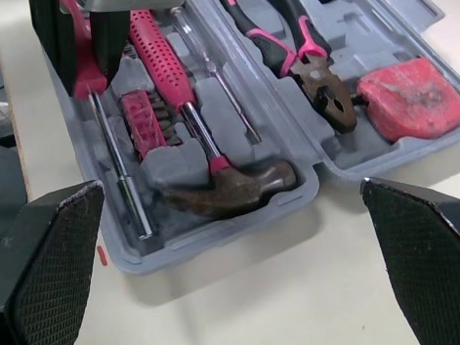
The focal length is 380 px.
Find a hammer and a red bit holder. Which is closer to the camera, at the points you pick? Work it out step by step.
Hammer: pixel (237, 194), depth ≈ 21.0 cm
Red bit holder: pixel (411, 101), depth ≈ 23.6 cm
Comparison: 21.0 < 23.6
Closer: hammer
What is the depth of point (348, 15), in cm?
29.5
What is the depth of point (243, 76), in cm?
25.0
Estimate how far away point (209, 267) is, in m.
0.205
